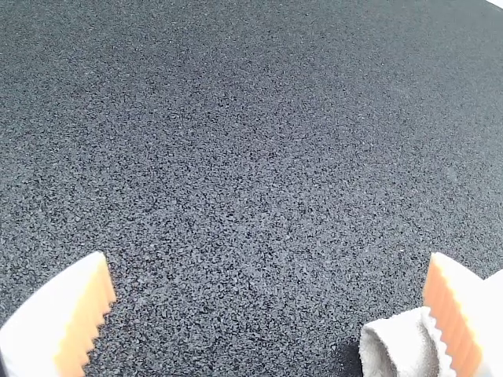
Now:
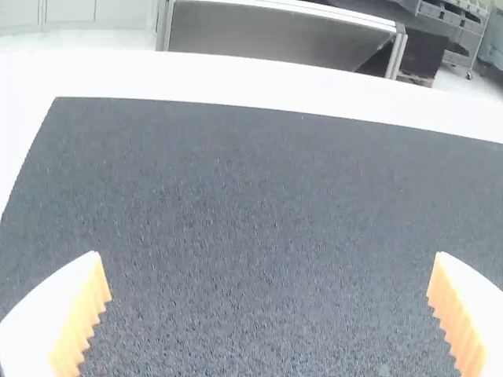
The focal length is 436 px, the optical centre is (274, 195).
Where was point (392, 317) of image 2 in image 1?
[445, 125]
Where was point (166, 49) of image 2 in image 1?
out of view
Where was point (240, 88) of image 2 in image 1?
out of view
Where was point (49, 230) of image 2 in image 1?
[37, 19]
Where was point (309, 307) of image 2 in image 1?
[360, 98]
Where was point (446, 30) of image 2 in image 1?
out of view
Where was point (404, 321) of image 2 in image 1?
[457, 132]
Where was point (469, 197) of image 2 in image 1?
[485, 38]
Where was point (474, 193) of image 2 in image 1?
[488, 36]
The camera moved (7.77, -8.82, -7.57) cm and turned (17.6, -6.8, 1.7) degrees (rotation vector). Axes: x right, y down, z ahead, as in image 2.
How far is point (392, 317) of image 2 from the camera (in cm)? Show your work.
Match in image 1: (445, 125)
Lens distortion: too large to triangulate
Estimated depth ≈ 43.1 cm
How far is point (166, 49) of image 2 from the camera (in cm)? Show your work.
Match in image 1: out of view, so can't triangulate
Estimated depth ≈ 121.6 cm
